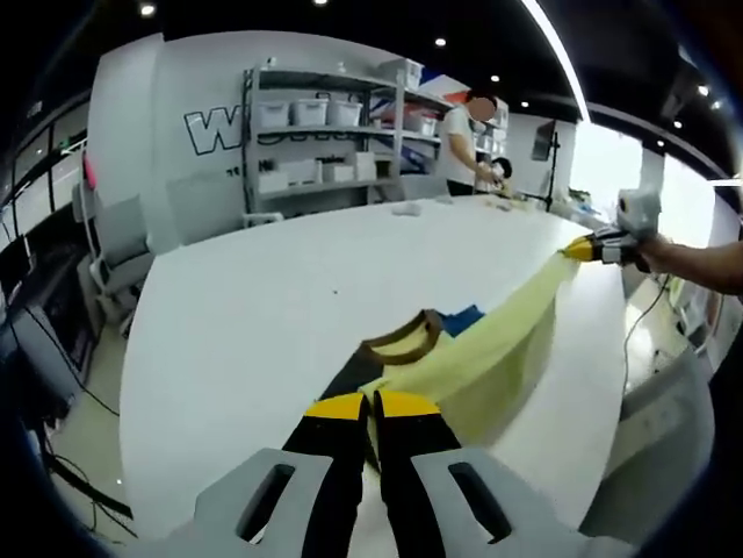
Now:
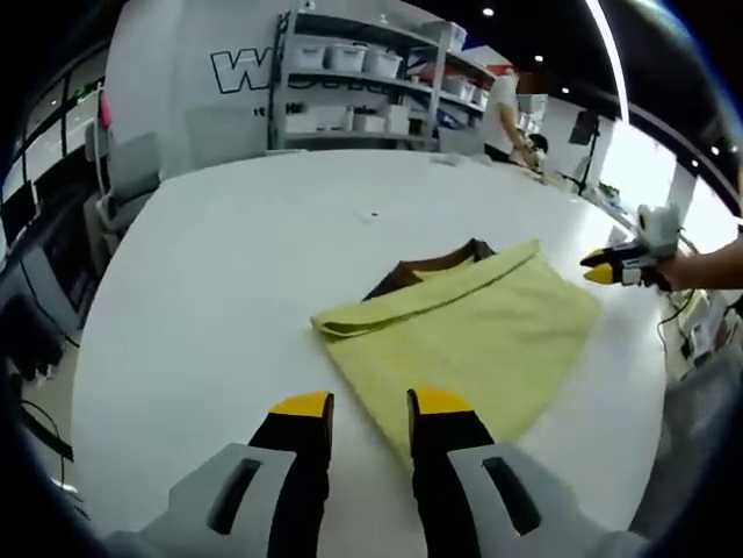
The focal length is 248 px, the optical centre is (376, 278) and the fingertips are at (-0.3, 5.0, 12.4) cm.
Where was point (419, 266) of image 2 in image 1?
[378, 342]
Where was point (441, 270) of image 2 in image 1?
[398, 341]
